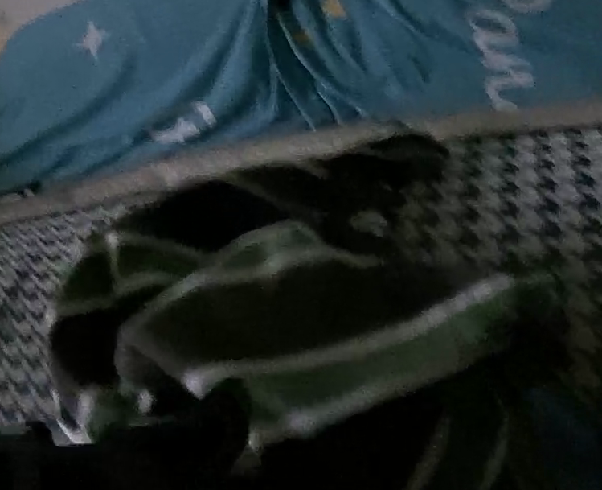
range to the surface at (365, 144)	38 centimeters
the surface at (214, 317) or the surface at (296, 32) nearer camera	the surface at (214, 317)
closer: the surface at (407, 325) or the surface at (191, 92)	the surface at (407, 325)
